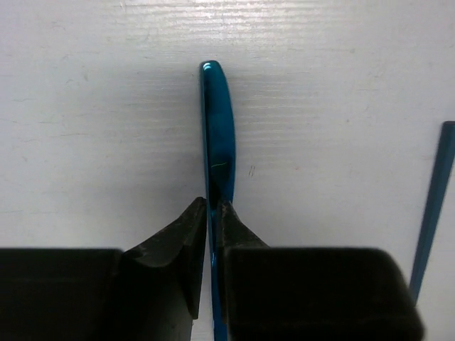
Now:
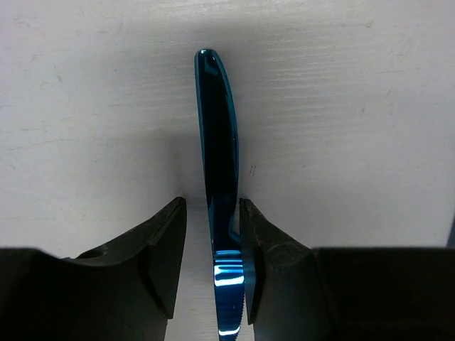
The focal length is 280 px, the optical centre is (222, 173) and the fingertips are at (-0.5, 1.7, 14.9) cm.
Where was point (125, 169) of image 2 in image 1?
[134, 166]
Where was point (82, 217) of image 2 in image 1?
[86, 212]
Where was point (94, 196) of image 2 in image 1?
[102, 190]
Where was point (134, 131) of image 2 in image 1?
[146, 129]
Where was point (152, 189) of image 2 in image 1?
[158, 187]
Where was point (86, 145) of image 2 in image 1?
[100, 141]
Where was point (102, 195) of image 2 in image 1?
[110, 189]
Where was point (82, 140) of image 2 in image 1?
[98, 135]
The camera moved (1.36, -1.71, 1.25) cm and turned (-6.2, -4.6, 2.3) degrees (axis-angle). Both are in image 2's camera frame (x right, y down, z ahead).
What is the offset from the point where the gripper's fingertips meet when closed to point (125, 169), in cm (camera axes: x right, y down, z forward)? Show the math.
Match in image 1: (134, 166)
Lens distortion: small
Corrected for the turn = (134, 166) rotated by (6.2, 4.6, -2.3) degrees = (157, 139)
Shift in x = 157 − 125 = 32 px
Pixels from centre = 157 − 222 = -65 px
Depth = (focal length × move right − pixels from centre × move ahead) / shift = (280 × 1.36 − (-65) × 1.25) / 32 = (380.8 − (-81.25)) / 32 = 462.05 / 32 = 14.4 cm
Right of the camera = (x − centre x) × depth / focal length = (125 − 222) × 14.4 / 280 = -5.0 cm
Down from the camera = (y − centre y) × depth / focal length = (169 − 173) × 14.4 / 280 = -0.2 cm
Offset = (right, down, depth) − fingertips = (-5.0, -0.2, 14.4) − (-0.5, 1.7, 14.9) = (-4.5, -1.9, -0.5) cm
Is that point where the fingertips would close? maybe
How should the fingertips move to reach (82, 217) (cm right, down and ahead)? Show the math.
Match in image 1: (86, 212)
Lens distortion: small
Corrected for the turn = (86, 212) rotated by (6.2, 4.6, -2.3) degrees = (115, 185)
Shift in x = 115 − 82 = 33 px
Pixels from centre = 115 − 222 = -107 px
Depth = (focal length × move right − pixels from centre × move ahead) / shift = (280 × 1.36 − (-107) × 1.25) / 33 = (380.8 − (-133.75)) / 33 = 514.55 / 33 = 15.6 cm
Right of the camera = (x − centre x) × depth / focal length = (82 − 222) × 15.6 / 280 = -7.8 cm
Down from the camera = (y − centre y) × depth / focal length = (217 − 173) × 15.6 / 280 = 2.5 cm
Offset = (right, down, depth) − fingertips = (-7.8, 2.5, 15.6) − (-0.5, 1.7, 14.9) = (-7.3, 0.8, 0.7) cm
Is that point where the fingertips would close? no
